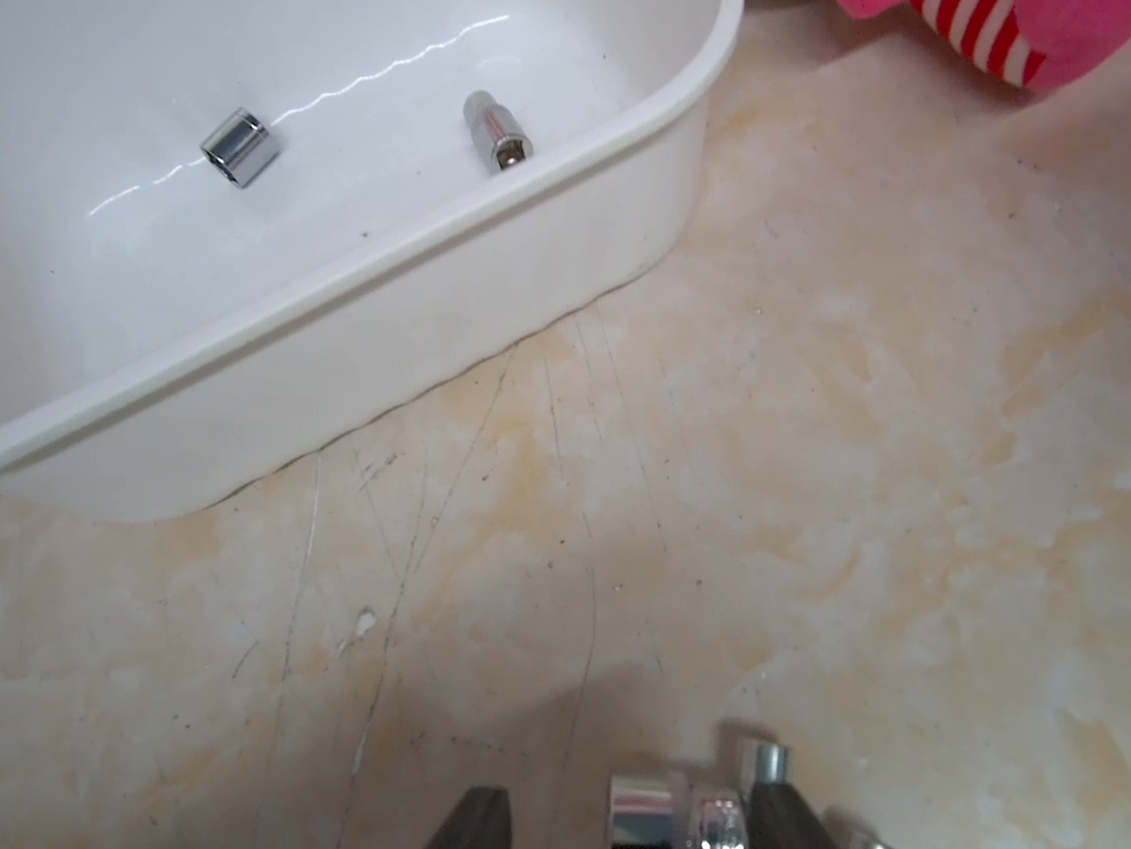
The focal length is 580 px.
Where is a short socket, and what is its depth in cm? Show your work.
Pixel: (241, 149)
Endpoints: (219, 169), (264, 124)
Span in pixels = √((264 − 219)² + (169 − 124)²) = 64 px
Real span ≈ 2.3 cm
Distance from the camera = focal length × real span / span in pixels = 580 × 2.3 / 64 = 20.8 cm
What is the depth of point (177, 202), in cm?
22.1
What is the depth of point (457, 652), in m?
0.161
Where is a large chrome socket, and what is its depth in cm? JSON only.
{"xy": [647, 836], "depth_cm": 12.3}
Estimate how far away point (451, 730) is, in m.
0.154
